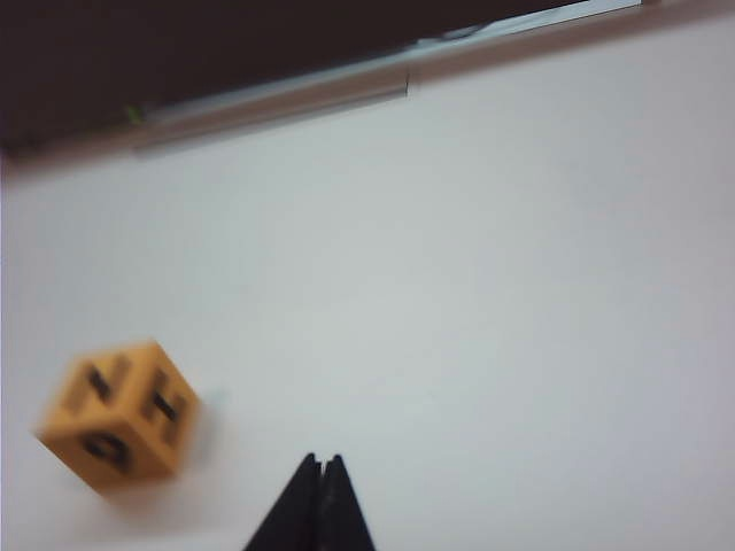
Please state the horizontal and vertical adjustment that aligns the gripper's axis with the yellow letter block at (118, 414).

Move the gripper 11.0 cm left and 9.9 cm down.

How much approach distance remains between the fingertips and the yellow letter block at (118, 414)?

Close to 10.7 cm.

